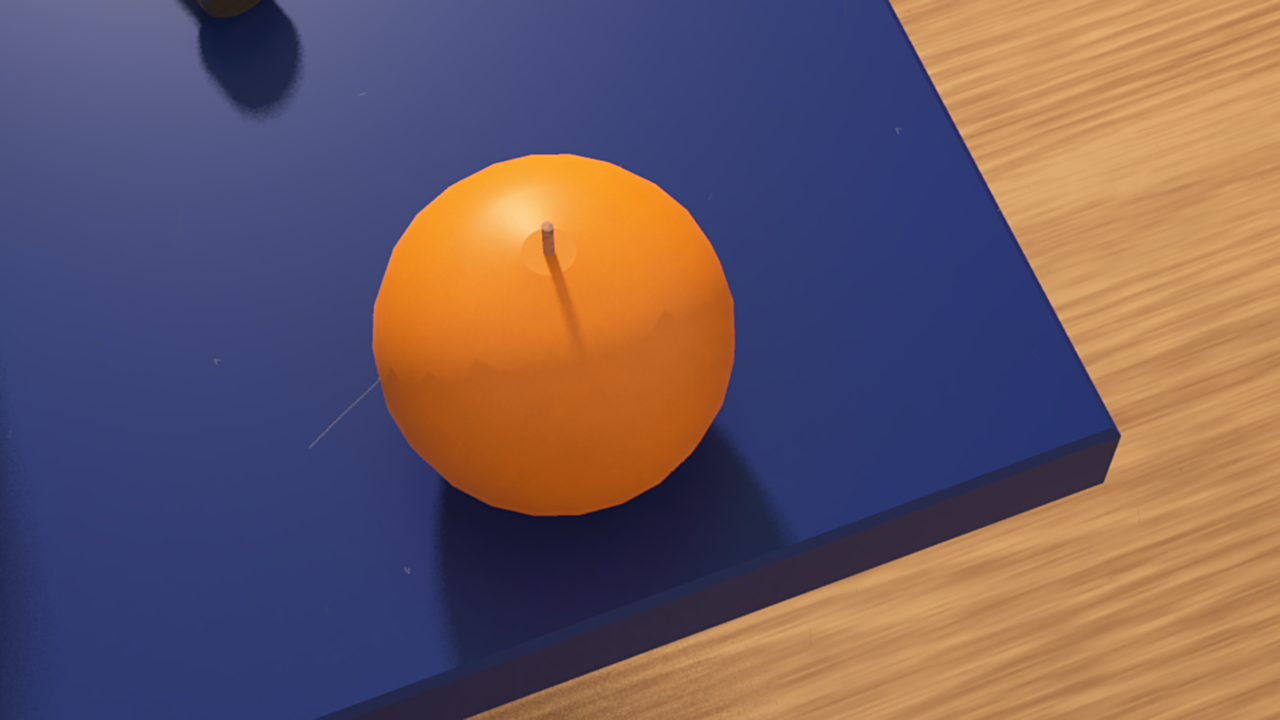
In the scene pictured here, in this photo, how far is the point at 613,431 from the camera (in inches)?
20.96

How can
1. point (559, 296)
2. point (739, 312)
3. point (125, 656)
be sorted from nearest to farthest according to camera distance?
point (559, 296) < point (125, 656) < point (739, 312)

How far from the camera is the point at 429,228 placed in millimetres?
545

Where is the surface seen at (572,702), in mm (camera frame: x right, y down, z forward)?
(-38, 190, 1430)

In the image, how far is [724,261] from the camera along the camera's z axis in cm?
61.4

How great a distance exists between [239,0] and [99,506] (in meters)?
0.14

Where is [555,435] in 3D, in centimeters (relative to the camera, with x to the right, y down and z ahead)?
(-1.7, 1.6, 53.0)

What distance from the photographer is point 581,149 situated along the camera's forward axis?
2.062ft

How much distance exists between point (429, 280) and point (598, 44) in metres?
0.13

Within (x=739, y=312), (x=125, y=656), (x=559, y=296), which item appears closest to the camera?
(x=559, y=296)

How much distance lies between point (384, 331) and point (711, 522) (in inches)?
3.55

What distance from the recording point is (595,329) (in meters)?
0.53

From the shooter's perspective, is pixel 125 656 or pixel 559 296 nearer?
pixel 559 296

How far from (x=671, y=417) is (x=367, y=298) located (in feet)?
0.34

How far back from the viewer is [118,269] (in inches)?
24.13

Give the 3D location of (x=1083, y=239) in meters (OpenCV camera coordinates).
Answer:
(0.270, -0.073, 1.567)

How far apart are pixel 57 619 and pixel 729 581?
150 mm

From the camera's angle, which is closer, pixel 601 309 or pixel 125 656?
pixel 601 309

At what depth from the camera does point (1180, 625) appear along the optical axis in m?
1.45

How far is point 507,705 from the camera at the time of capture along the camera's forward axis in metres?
1.43

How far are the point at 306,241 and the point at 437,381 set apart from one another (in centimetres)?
9.7

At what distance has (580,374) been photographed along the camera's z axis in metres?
0.53
